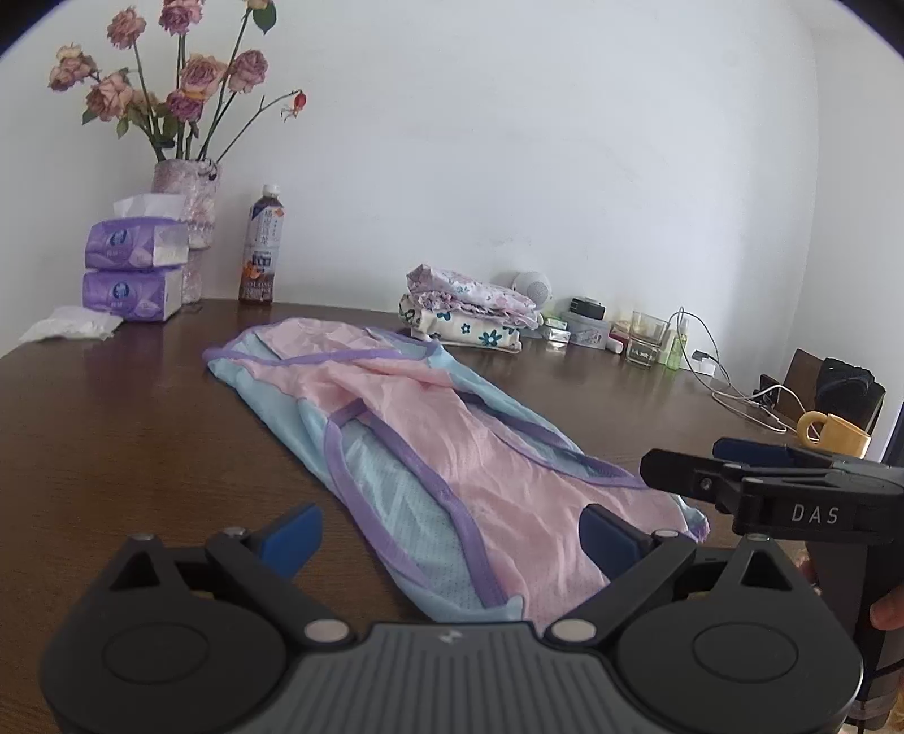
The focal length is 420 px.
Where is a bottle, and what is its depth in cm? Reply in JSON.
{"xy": [265, 225], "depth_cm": 60.2}
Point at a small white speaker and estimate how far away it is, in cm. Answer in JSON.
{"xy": [535, 286], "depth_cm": 81.1}
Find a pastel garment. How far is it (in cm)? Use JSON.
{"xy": [453, 327], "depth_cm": 60.1}
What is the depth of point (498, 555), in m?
0.202
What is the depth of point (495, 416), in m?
0.368
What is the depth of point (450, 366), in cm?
49.2
